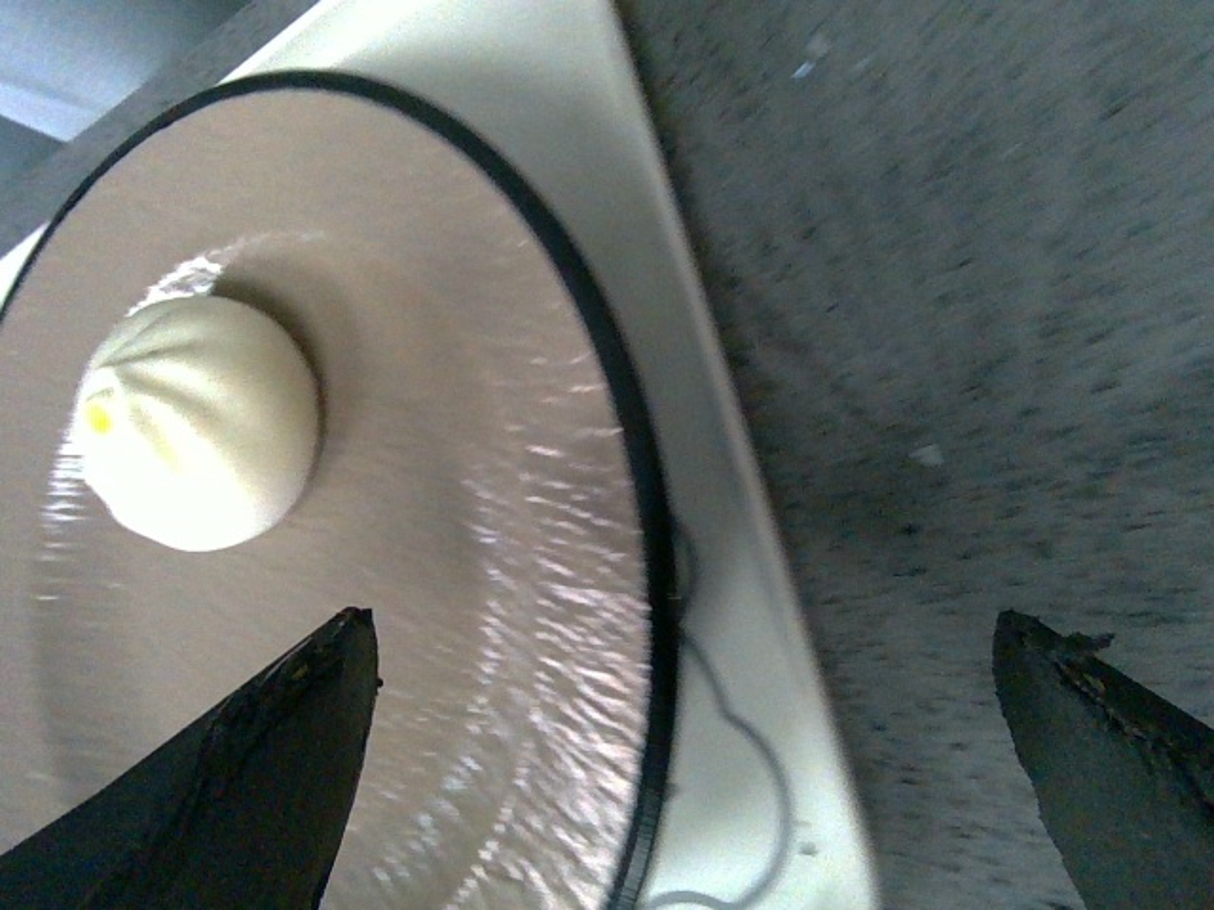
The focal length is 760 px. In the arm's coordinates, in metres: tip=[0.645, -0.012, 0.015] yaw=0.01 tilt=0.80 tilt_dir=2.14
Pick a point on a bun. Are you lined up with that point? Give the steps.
Bun: pixel (200, 446)
Going straight down, the gripper lands at: (785, 612)
Gap right in the picture ≈ -0.115 m
Gap up in the picture ≈ 0.034 m
Picture right, in the arm's axes = (cos(yaw), sin(yaw)) = (cos(0.01), sin(0.01)) = (1.000, 0.010)
Picture up, in the arm's axes = (-sin(yaw), cos(yaw)) = (-0.010, 1.000)
Move = gap right * picture right + gap up * picture up = -0.115 * (1.000, 0.010) + 0.034 * (-0.010, 1.000) = (-0.115, 0.033) m
Target = tip + move = (0.645, -0.012) + (-0.115, 0.033) = (0.530, 0.021) m
Length of the move = sqrt((-0.115)^2 + 0.033^2) = 0.120 m
Lined up (within 0.02 m)? 0.120 >= 0.02, so no
